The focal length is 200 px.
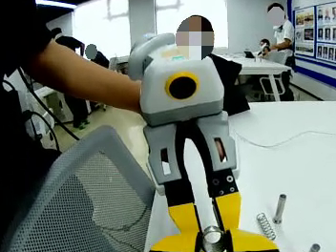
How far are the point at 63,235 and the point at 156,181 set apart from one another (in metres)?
0.18

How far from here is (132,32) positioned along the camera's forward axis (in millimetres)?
4621

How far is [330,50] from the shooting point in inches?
93.37

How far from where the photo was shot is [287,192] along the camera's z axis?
0.32m

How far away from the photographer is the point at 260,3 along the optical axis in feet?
12.57

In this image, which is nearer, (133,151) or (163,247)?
(163,247)

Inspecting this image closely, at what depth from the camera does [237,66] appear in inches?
41.91

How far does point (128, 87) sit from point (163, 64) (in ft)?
0.48

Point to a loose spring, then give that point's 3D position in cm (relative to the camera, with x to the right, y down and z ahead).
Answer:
[266, 227], at (14.5, 15.9, 25.4)

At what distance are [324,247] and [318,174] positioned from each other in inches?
7.88

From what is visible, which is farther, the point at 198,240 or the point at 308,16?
the point at 308,16

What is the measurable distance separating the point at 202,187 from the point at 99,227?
215 mm

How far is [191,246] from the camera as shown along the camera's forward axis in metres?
0.08

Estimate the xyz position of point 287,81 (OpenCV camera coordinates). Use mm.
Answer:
(1647, -656, 2415)

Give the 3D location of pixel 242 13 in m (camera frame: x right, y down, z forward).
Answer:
(1.626, -2.721, 4.023)

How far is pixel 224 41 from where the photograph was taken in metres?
4.36

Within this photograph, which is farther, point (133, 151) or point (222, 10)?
point (222, 10)

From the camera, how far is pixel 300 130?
1.766 ft
